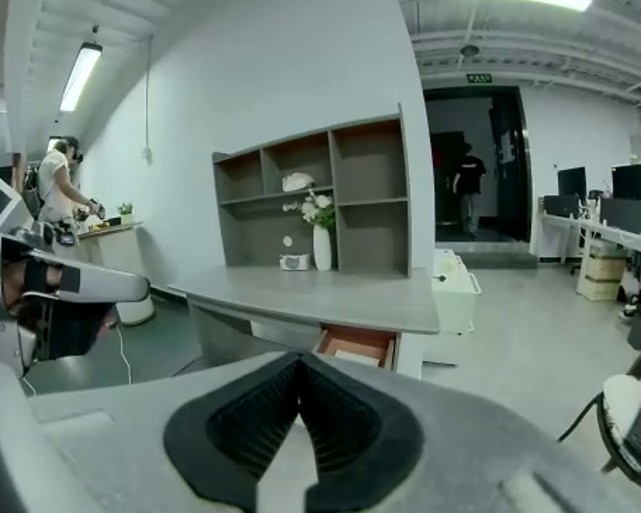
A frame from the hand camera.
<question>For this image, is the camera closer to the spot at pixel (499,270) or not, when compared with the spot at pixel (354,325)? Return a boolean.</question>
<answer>False</answer>
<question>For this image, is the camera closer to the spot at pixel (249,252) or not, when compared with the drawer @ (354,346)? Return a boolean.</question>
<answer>False</answer>
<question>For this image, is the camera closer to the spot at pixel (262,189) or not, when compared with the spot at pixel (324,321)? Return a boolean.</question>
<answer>False</answer>
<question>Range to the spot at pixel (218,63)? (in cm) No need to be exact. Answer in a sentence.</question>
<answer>The spot at pixel (218,63) sits 92 cm from the camera.</answer>
